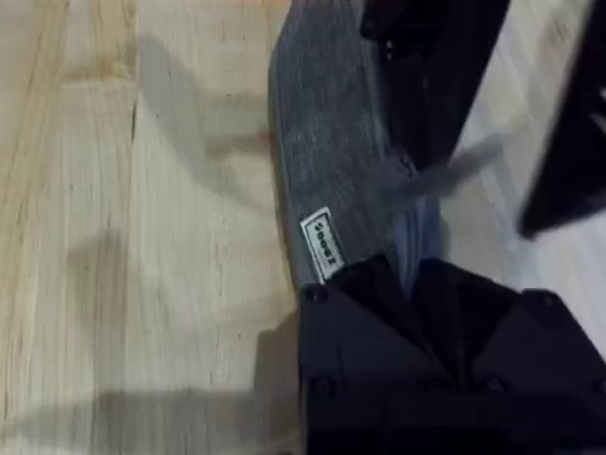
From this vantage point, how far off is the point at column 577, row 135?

13.0 cm

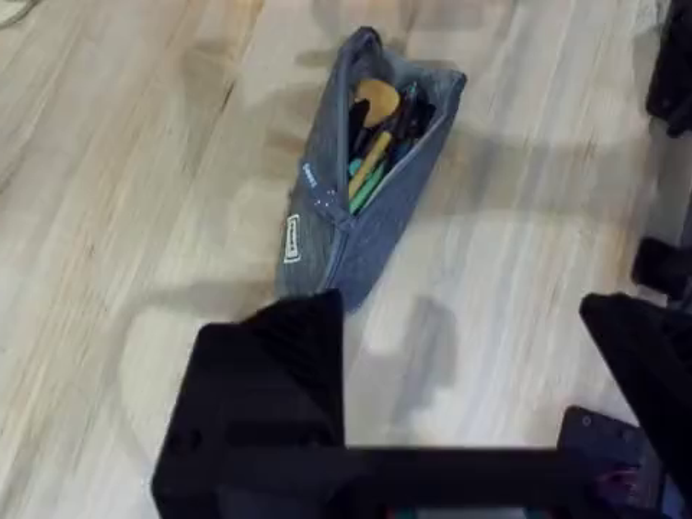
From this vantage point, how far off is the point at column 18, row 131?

43.9 cm

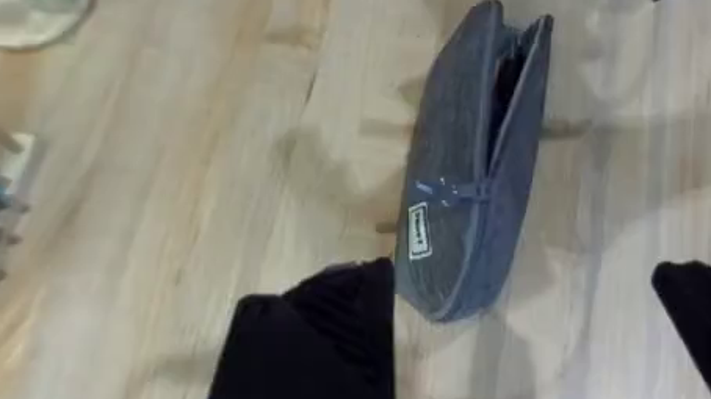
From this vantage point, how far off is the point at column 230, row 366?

12.2 cm

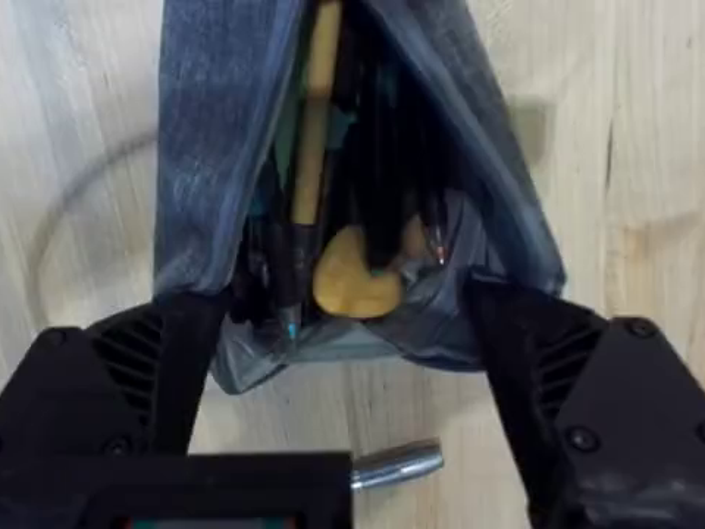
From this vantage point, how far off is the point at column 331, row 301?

23.1 cm

